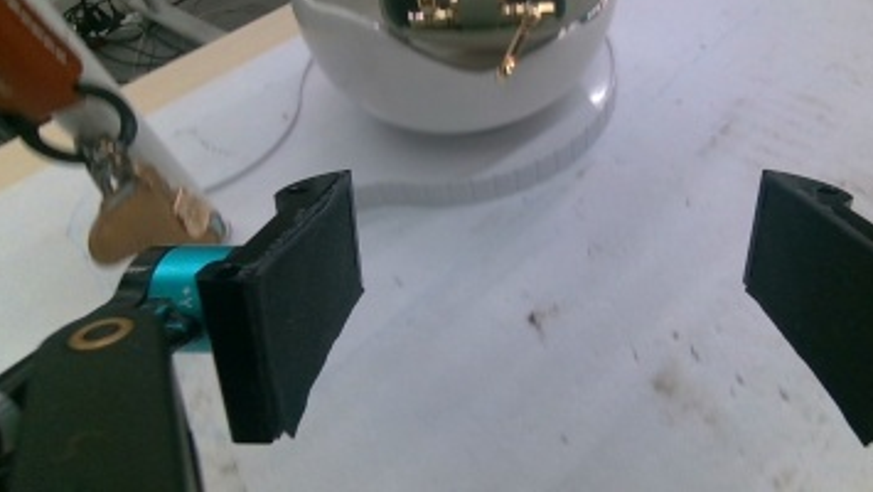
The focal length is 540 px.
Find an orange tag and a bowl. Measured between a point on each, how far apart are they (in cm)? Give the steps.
Orange tag: at (23, 43), depth ≈ 13.2 cm
Bowl: at (453, 87), depth ≈ 19.6 cm
Difference in the image plane ≈ 10.1 cm
Depth difference = 19.6 − 13.2 = 6.4 cm
Distance = √(difference in the image plane² + depth difference²) = √(10.1² + 6.4²) = 12.0 cm
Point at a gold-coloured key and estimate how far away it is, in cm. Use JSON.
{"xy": [138, 222], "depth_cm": 17.1}
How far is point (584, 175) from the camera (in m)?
0.246
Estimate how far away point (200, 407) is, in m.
0.191
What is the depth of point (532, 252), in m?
0.221
